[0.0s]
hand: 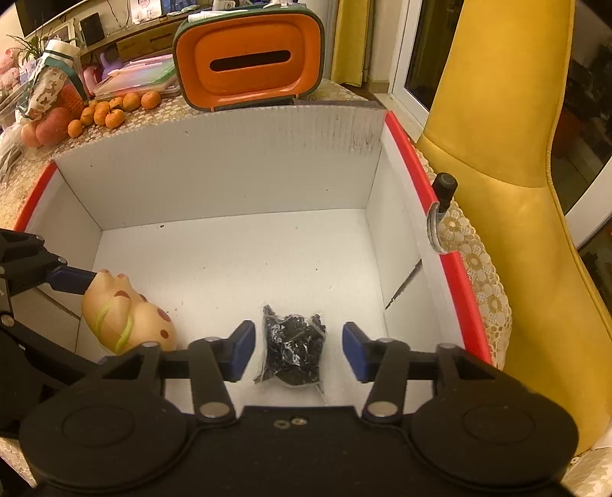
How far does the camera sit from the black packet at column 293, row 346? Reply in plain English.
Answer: Roughly 176 mm.
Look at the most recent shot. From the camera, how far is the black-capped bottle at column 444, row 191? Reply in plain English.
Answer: Depth: 207 mm.
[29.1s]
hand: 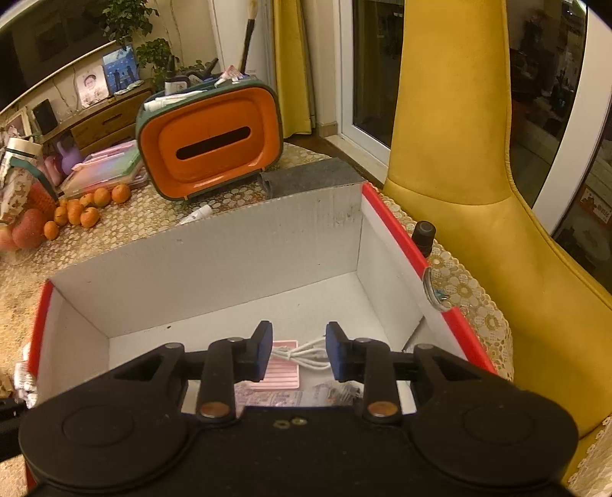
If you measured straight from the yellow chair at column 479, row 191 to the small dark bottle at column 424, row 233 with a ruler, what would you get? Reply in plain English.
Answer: roughly 146 mm
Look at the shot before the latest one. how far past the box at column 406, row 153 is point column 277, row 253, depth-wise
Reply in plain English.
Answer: I'd say 86 mm.
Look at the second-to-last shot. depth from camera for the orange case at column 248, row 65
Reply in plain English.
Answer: About 295 mm from the camera.
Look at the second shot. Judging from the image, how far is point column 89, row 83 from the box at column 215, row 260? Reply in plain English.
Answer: It's about 1885 mm.
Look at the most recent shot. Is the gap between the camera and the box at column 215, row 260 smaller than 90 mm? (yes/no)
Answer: No
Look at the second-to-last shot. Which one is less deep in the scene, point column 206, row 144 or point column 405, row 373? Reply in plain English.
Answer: Point column 405, row 373 is nearer the lens.
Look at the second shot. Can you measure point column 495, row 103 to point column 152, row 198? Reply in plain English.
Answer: Estimated: 508 mm.
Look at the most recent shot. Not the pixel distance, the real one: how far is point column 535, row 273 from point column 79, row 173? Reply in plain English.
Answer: Around 790 mm.
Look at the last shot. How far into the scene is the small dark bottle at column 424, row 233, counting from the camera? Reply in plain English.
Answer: Maybe 235 mm.
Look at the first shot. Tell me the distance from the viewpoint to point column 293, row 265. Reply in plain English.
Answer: I'd say 233 mm.
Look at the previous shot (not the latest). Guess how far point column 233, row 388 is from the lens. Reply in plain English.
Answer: Approximately 183 mm.
